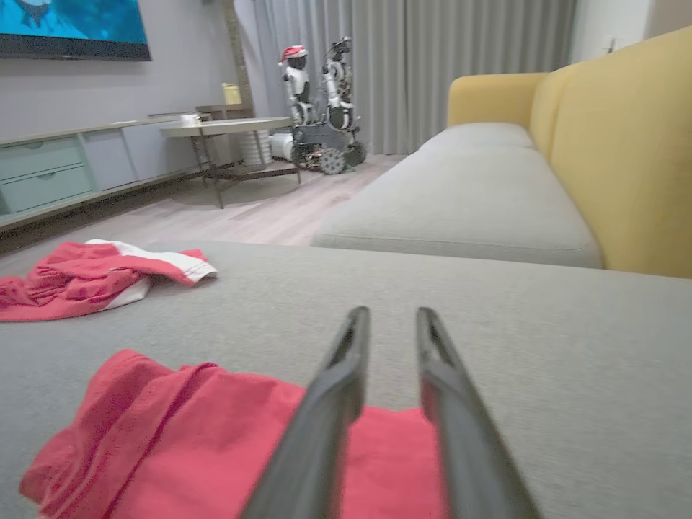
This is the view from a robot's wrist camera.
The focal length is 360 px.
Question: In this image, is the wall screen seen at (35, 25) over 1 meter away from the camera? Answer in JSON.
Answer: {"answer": true}

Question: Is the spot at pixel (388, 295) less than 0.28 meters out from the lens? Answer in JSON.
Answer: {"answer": false}

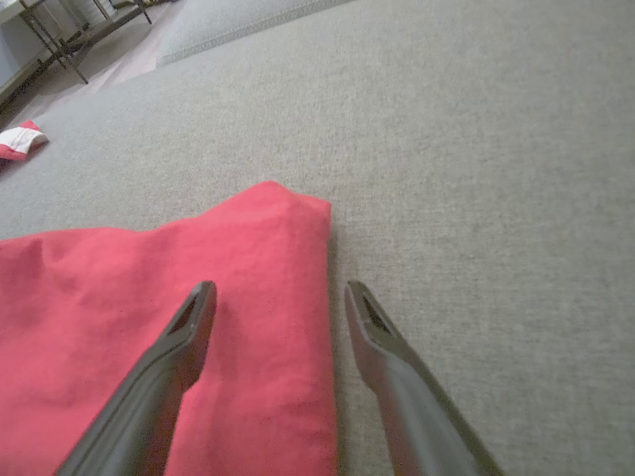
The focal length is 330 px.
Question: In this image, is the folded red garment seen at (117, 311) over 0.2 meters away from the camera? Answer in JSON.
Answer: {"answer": false}

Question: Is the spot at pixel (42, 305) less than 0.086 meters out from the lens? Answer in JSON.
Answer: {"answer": false}

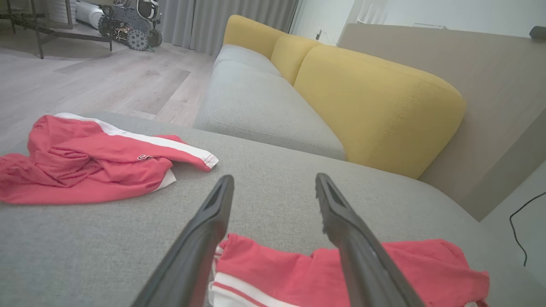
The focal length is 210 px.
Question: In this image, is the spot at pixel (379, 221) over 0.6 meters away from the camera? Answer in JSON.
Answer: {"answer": false}

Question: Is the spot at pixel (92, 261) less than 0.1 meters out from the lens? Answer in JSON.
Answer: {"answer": false}

